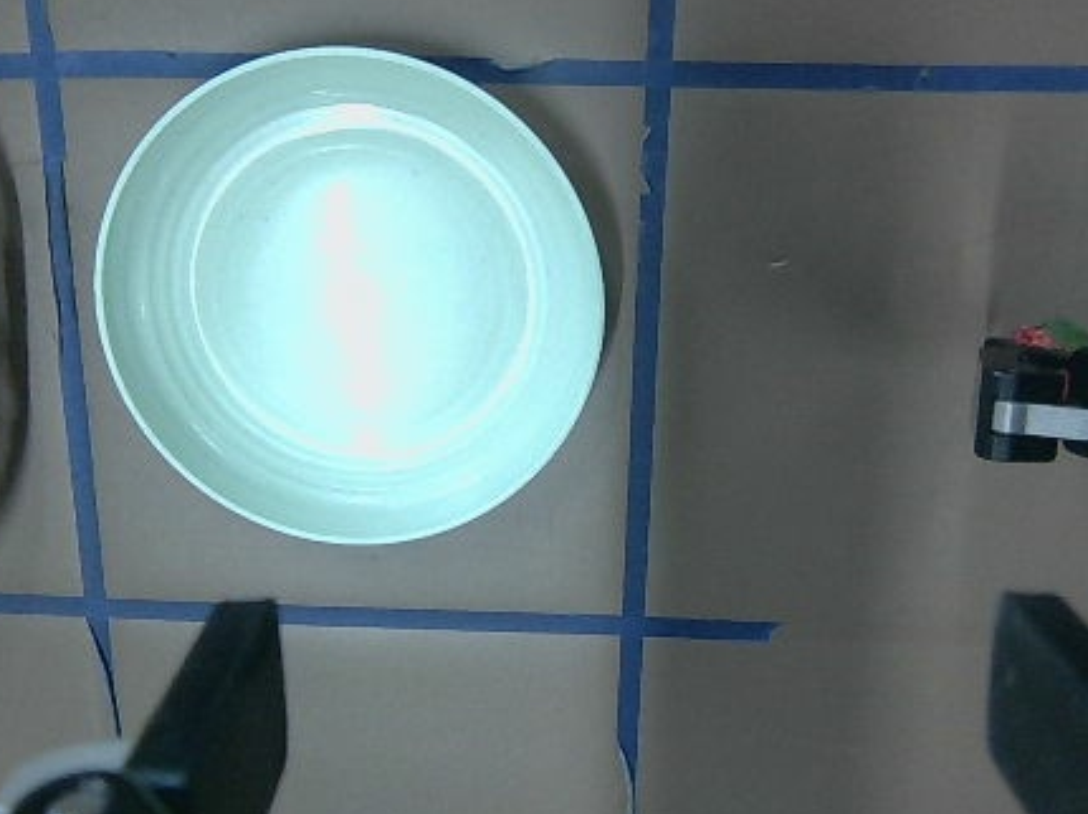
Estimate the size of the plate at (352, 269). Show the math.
Actual size ≈ 19.7 cm
Edge pixels: (97, 295), (603, 295)
Size in pixels = 603 − 97 = 506 px
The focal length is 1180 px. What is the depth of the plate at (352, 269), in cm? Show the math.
Depth = focal length × actual size / size in pixels = 1180 × 19.7 / 506 = 45.9 cm
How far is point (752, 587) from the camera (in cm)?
50.9
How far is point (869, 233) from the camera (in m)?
0.464
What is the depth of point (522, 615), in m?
0.517
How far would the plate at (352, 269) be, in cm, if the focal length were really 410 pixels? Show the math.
Depth = focal length × actual size / size in pixels = 410 × 19.7 / 506 = 16.0 cm
